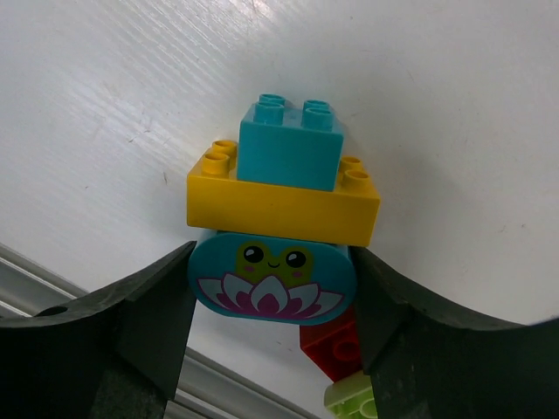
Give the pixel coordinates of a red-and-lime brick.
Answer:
(336,348)

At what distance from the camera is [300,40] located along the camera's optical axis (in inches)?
4.81

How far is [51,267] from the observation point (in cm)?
16.3

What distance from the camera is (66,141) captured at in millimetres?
137

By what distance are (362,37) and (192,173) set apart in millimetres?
77

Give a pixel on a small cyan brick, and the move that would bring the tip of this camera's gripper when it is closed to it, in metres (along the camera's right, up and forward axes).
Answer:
(288, 144), offset (0.006, 0.037, -0.049)

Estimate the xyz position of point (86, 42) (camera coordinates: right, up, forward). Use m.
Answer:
(-0.073, 0.060, 0.122)

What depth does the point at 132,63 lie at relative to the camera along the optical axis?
0.125m

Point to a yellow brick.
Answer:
(279, 208)

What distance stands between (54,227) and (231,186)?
0.338 feet

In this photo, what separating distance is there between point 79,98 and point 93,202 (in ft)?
0.144

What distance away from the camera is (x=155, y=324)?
64 millimetres

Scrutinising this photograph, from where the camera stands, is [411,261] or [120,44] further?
[411,261]

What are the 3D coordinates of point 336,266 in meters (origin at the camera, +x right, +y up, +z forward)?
(0.016, -0.019, 0.111)

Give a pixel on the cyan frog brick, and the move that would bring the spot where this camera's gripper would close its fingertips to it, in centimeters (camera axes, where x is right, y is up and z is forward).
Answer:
(271, 284), offset (0.1, -0.6, -3.6)

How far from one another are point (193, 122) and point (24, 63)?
6.4 cm

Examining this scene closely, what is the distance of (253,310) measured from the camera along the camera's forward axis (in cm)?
11.6

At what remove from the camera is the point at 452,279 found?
0.165 metres

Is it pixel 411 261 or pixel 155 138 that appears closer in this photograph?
pixel 155 138

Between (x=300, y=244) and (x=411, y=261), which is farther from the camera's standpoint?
(x=411, y=261)

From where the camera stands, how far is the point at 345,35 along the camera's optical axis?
0.398ft
